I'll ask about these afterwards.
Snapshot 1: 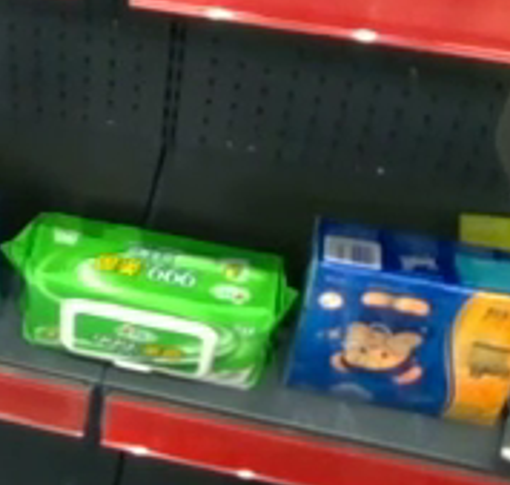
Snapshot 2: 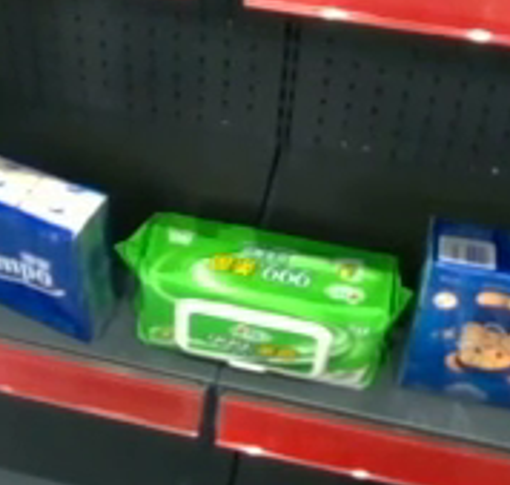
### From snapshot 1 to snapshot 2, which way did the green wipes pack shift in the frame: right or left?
right

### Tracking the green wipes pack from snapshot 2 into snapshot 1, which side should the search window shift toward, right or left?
left

